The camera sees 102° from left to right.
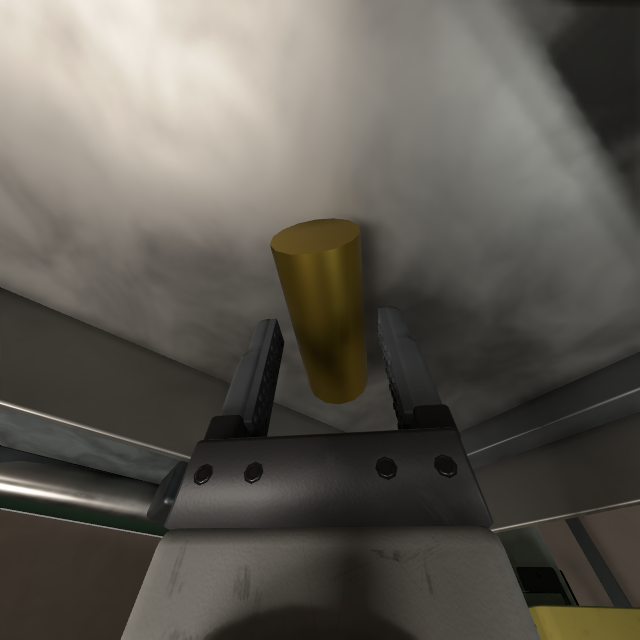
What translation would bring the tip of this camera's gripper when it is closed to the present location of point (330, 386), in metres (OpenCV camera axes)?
(0.002, 0.036, 0.020)

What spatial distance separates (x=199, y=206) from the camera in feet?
0.416

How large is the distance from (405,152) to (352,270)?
0.182 feet

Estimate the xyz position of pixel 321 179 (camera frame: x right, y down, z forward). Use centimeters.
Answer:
(0.1, -6.4, 11.8)

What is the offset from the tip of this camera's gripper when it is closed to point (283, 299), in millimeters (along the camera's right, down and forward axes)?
(-27, -16, 30)

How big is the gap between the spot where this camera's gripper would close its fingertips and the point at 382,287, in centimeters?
4.5

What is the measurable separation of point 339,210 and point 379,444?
0.105 metres

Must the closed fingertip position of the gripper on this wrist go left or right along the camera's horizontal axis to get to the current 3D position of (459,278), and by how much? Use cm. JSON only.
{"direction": "right", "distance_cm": 7.5}

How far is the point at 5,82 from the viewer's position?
0.100 meters

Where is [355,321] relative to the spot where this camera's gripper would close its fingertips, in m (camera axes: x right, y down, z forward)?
(0.013, -0.002, -0.004)

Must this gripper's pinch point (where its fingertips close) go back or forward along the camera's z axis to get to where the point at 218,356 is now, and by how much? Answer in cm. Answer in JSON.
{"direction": "forward", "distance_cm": 6.5}

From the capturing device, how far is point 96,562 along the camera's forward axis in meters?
3.898

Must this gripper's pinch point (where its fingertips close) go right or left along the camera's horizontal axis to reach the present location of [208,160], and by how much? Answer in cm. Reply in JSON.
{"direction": "left", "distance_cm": 5.4}

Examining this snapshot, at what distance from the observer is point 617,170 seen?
0.367 ft

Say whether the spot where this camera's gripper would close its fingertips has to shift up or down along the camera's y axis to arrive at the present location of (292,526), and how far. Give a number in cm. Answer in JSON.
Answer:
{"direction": "down", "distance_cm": 4.0}

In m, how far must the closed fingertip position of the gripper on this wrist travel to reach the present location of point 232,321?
0.076

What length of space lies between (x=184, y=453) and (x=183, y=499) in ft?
0.411

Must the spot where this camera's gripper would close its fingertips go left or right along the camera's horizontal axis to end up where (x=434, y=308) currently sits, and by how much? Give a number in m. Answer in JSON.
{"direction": "right", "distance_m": 0.067}

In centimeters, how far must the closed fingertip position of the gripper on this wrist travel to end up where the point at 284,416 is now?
13.2

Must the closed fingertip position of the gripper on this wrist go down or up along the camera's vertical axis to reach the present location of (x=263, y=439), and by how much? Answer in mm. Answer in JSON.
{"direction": "down", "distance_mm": 29}
